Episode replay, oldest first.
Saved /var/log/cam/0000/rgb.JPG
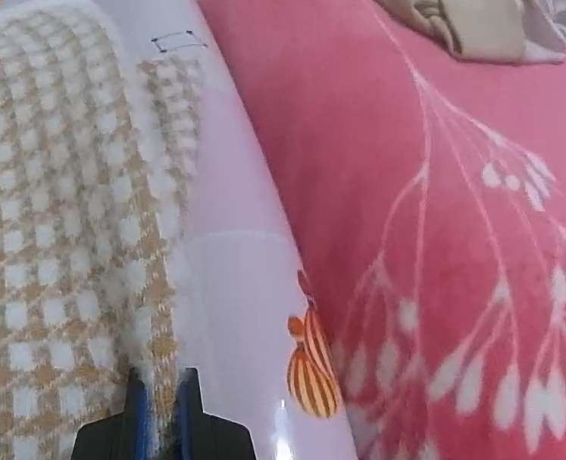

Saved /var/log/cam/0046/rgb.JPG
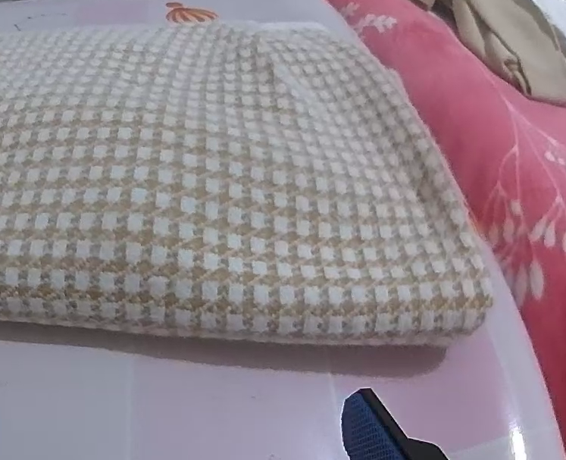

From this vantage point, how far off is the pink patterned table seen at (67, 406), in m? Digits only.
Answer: 0.188
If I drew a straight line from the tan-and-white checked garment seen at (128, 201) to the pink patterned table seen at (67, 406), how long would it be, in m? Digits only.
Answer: 0.100
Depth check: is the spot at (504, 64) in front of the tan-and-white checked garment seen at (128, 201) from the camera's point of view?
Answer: no
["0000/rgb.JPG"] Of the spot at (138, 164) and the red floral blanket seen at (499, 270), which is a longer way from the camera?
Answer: red floral blanket seen at (499, 270)
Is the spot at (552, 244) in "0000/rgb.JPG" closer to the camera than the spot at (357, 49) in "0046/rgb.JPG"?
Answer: yes
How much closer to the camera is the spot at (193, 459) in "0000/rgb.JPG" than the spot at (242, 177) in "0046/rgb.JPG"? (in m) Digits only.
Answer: 0.158
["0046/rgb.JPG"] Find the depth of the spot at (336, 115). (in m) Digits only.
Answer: 0.306
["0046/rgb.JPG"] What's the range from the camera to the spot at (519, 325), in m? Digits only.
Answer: 0.264
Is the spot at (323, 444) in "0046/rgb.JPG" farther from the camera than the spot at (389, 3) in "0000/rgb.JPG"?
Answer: no
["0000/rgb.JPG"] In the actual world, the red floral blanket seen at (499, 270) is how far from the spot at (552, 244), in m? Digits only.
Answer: 0.041
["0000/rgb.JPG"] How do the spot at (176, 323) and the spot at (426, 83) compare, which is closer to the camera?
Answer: spot at (176, 323)
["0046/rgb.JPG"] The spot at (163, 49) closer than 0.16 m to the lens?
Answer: no
